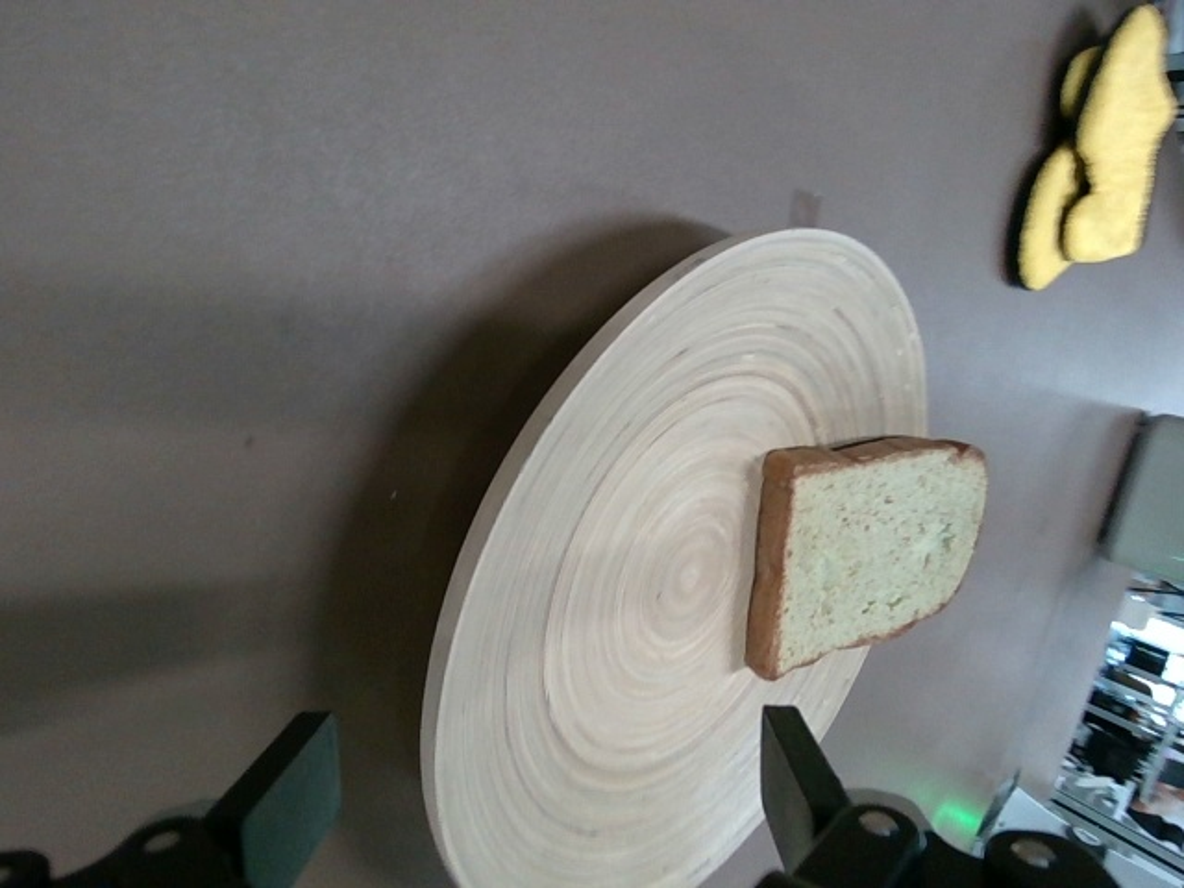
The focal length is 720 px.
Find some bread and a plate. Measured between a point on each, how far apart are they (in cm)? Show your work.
Bread: pixel (868, 546), depth ≈ 35.3 cm
Plate: pixel (629, 629), depth ≈ 29.5 cm
Gap in the image plane ≈ 12.3 cm
Depth gap = 35.3 − 29.5 = 5.8 cm
Total distance = √(gap in the image plane² + depth gap²) = √(12.3² + 5.8²) = 13.6 cm
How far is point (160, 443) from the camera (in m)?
0.17
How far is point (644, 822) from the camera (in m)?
0.32
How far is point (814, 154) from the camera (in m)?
0.32
